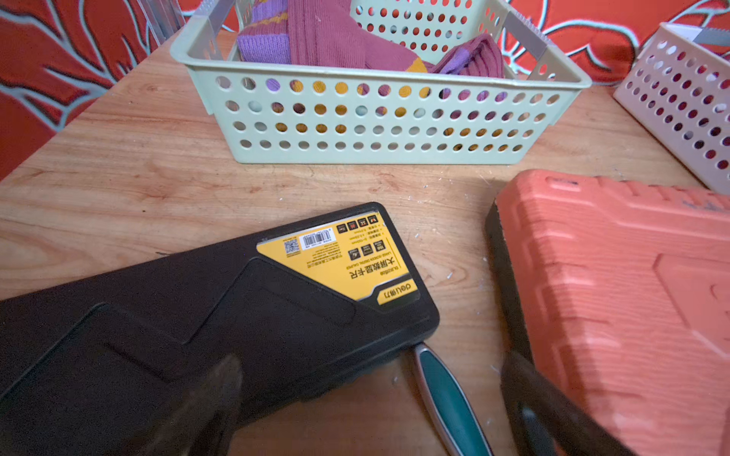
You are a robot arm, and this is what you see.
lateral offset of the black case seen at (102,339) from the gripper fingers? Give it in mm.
left: 122 mm
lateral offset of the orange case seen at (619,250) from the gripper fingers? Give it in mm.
right: 135 mm
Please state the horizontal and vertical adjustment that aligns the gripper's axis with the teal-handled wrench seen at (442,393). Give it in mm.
right: 37 mm; down: 43 mm
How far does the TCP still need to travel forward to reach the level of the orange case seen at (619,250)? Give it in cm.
5.3 cm
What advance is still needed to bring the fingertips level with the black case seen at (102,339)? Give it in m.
0.019 m
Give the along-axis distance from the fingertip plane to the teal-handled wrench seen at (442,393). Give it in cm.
1.6 cm
